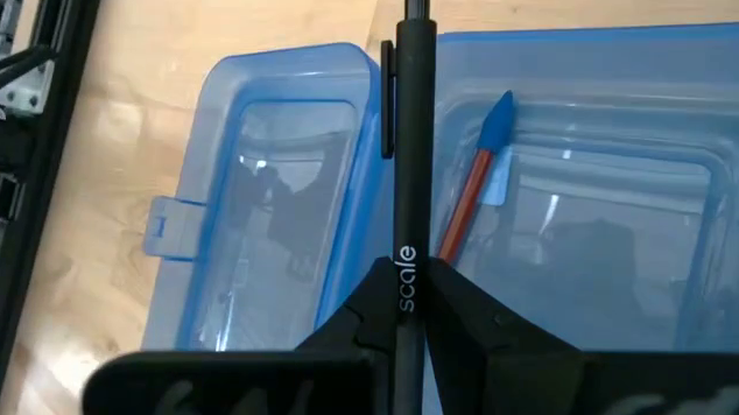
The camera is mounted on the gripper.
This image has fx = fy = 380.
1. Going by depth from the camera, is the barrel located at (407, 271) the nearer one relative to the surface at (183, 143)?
Yes
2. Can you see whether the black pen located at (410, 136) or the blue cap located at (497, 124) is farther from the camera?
The blue cap
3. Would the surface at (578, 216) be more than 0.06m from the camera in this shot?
Yes
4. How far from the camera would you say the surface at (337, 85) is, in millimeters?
Approx. 189mm
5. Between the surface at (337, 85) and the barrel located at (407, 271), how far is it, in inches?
Approx. 4.9in
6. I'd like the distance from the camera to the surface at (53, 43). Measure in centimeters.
Approx. 32.8cm
